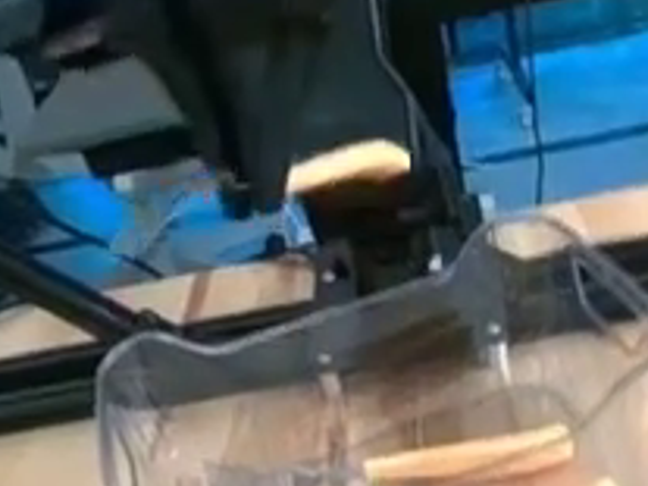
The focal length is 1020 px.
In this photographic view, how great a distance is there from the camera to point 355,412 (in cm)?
60.2

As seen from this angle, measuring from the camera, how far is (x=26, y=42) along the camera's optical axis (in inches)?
15.15

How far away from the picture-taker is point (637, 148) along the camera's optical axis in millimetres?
2805

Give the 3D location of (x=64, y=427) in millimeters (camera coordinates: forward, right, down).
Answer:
(674, -174, 125)

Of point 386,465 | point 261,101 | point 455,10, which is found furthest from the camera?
point 455,10

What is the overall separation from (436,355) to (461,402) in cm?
4.9

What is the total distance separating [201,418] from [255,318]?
10.1 cm

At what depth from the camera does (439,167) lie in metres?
0.608

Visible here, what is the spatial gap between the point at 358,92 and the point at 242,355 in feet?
0.560

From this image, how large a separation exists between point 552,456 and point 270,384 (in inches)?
7.85

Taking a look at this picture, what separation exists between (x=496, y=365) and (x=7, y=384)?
1.132ft

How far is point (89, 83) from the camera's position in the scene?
46.64 inches

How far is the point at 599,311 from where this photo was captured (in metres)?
0.616

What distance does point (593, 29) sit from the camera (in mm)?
3535

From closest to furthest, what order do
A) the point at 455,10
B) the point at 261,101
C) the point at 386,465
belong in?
1. the point at 261,101
2. the point at 386,465
3. the point at 455,10

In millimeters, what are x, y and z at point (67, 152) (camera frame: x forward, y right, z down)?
(1061, -261, -89)

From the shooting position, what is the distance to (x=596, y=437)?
51.3 centimetres

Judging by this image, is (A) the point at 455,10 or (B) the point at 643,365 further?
(A) the point at 455,10

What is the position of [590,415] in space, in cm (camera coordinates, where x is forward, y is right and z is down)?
(52.6, 14.1, 9.2)

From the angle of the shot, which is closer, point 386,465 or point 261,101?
point 261,101

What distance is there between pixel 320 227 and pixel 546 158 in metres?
2.368

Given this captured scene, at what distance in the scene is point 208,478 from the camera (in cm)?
57.5
